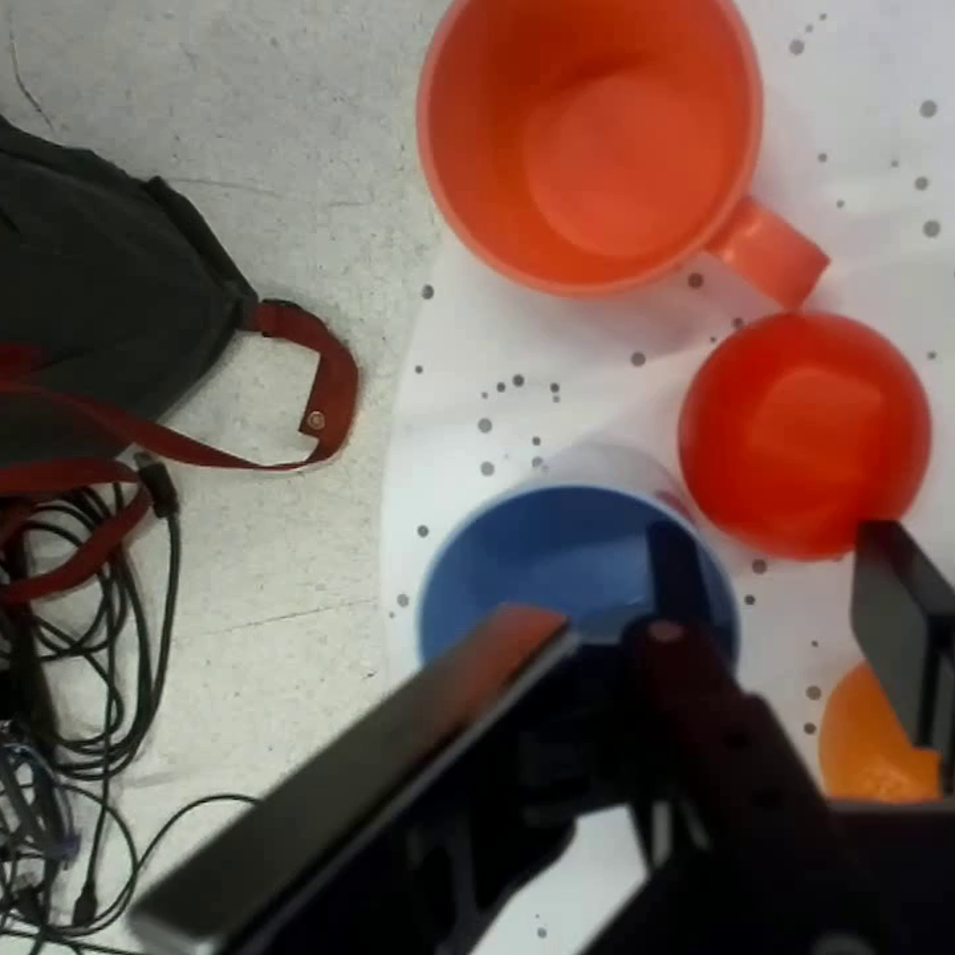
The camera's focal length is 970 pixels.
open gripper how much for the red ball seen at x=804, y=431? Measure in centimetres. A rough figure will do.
Approx. 4 centimetres

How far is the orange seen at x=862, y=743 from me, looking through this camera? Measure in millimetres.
Approx. 177 millimetres

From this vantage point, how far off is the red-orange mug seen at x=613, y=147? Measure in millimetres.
Approx. 194 millimetres

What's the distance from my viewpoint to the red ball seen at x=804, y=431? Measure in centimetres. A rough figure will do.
Approx. 17 centimetres

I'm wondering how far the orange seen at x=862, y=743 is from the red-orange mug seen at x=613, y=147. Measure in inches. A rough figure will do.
Approx. 5 inches

